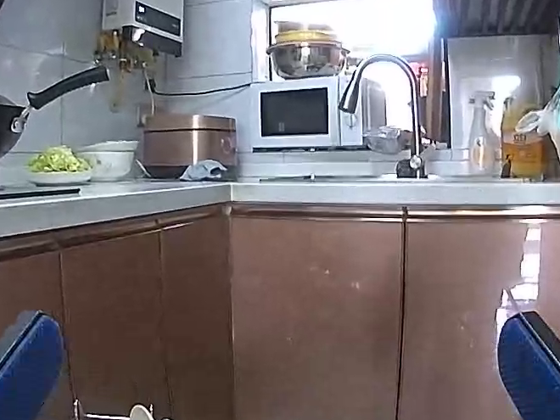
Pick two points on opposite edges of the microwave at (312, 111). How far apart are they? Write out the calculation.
True size ≈ 49.9 cm
Opposite edges: (249, 114), (386, 109)
Size in pixels = √((386 − 249)² + (114 − 109)²) = 137 px
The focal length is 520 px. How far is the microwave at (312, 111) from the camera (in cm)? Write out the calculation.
Depth = focal length × true size / size in pixels = 520 × 49.9 / 137 = 189.4 cm
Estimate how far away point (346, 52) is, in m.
1.817
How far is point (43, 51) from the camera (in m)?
1.445
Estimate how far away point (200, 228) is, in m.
1.208
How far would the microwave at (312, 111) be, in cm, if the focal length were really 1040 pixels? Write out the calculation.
Depth = focal length × true size / size in pixels = 1040 × 49.9 / 137 = 378.8 cm
